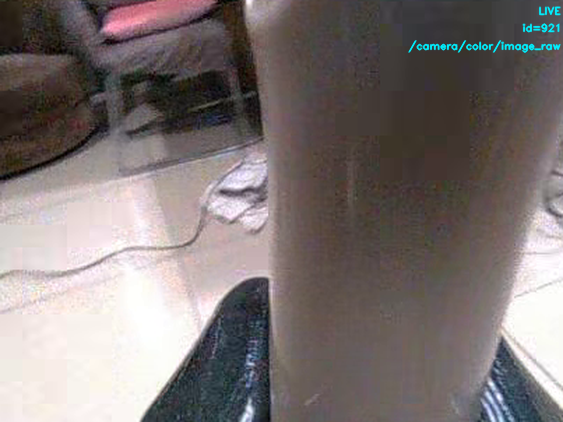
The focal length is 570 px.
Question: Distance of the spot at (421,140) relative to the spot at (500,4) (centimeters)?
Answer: My estimate is 1.4 centimeters.

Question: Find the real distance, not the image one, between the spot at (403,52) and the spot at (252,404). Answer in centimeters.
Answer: Around 3.8 centimeters.

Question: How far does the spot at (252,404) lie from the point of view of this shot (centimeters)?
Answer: About 5.7 centimeters from the camera.

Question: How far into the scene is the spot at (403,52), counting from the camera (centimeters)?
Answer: Roughly 5.5 centimeters.

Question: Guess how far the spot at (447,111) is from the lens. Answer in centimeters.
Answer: Maybe 5.6 centimeters.

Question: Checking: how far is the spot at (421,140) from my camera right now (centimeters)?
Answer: Somewhere near 5.7 centimeters.

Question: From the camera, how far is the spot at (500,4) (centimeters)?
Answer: 5.2 centimeters or so.

